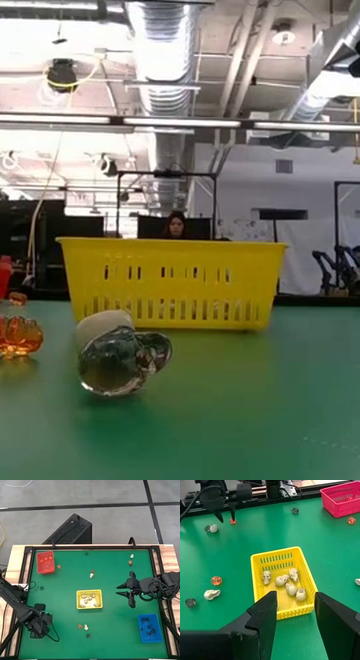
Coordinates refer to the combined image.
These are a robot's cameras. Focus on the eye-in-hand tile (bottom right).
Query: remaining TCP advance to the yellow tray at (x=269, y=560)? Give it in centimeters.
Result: ~26.3 cm
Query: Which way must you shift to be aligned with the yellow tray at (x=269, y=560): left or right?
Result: left
